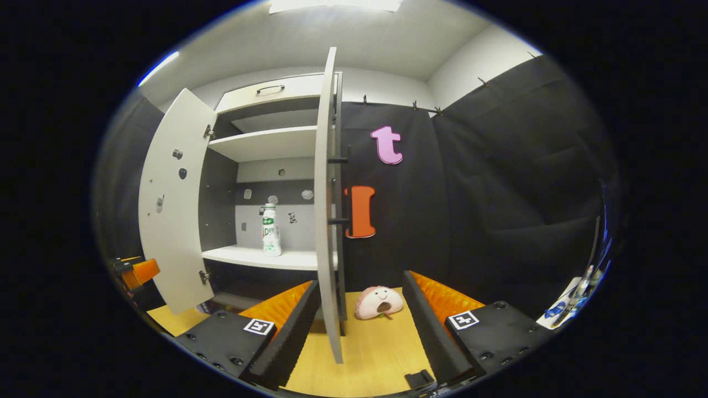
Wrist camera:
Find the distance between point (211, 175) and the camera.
0.519 m
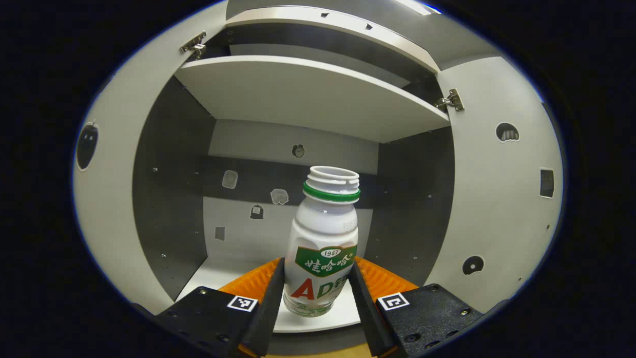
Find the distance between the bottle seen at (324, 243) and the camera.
0.088 m
